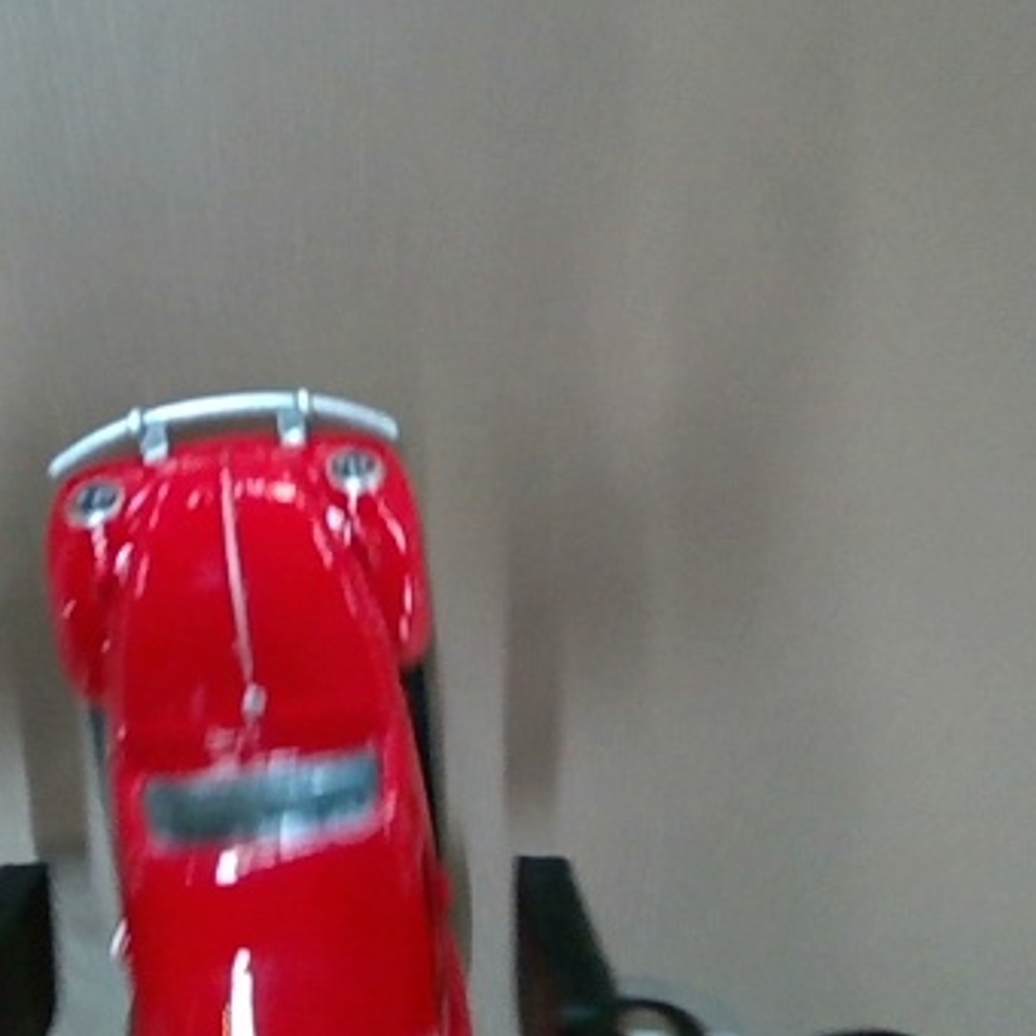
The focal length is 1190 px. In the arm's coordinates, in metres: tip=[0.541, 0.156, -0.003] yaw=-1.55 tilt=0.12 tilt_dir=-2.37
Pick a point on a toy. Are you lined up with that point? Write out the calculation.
Toy: at (260, 790)
Going straight down, the gripper lands at: (285, 913)
Offset right in the picture ≈ -0.002 m
Offset up in the picture ≈ 0.033 m
Picture right, in the arm's axes = (cos(yaw), sin(yaw)) = (cos(-1.55), sin(-1.55)) = (0.021, -1.000)
Picture up, in the arm's axes = (-sin(yaw), cos(yaw)) = (1.000, 0.021)
Move = offset right × picture right + offset up × picture up = -0.002 × (0.021, -1.000) + 0.033 × (1.000, 0.021) = (0.033, 0.003) m
Target = tip + move = (0.541, 0.156) + (0.033, 0.003) = (0.574, 0.159) m
Distance to move = √(0.033² + 0.003²) = 0.033 m
Lined up (within 0.02 m)? 0.033 ≥ 0.02, so no
